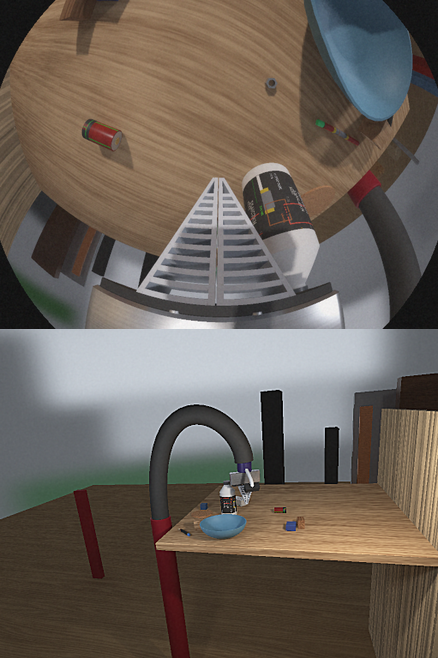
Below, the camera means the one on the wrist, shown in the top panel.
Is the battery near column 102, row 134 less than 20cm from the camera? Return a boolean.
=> true
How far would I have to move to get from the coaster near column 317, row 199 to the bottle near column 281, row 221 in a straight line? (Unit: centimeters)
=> 16.7cm or so.
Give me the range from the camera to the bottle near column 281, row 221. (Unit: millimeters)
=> 108mm or so.
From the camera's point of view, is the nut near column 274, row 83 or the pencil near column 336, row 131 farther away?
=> Farther: the pencil
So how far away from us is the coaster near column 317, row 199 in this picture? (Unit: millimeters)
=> It's 215mm away.
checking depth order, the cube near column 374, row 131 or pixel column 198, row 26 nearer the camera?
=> I'd say pixel column 198, row 26.
